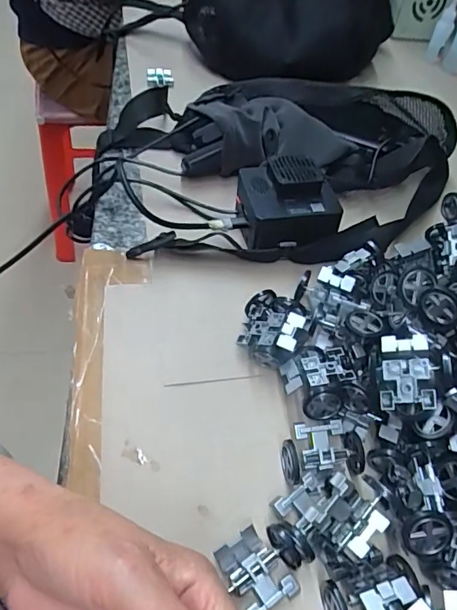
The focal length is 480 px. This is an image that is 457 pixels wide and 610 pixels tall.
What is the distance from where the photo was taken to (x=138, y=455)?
30.3 cm

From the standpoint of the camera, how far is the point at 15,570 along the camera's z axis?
0.21 m

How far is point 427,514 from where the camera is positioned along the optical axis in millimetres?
244

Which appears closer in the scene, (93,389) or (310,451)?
(310,451)

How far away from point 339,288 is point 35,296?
3.022 feet

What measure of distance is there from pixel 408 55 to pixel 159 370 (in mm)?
617

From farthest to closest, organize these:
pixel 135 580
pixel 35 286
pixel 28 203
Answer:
1. pixel 28 203
2. pixel 35 286
3. pixel 135 580

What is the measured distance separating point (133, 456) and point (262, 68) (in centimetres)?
46.7

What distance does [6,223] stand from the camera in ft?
6.12

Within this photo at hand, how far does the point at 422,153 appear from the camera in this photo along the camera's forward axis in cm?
46.8

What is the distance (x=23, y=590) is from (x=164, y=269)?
0.26m

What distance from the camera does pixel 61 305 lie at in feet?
3.75

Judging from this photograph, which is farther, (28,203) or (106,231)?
(28,203)

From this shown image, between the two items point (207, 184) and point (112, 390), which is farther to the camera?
point (207, 184)

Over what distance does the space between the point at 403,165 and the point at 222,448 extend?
0.32m

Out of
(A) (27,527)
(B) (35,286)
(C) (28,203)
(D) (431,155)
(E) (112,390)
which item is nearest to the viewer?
(A) (27,527)

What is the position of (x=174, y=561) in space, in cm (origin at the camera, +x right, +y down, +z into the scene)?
(-2.4, 11.2, 20.3)

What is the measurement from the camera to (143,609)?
0.17m

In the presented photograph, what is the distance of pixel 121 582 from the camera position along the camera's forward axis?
179 millimetres

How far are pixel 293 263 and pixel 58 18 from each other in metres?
0.81

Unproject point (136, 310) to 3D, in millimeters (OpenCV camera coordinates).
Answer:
(-71, 5, 382)

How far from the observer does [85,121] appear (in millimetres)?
1073

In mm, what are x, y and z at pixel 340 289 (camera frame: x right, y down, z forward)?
(86, -12, 365)
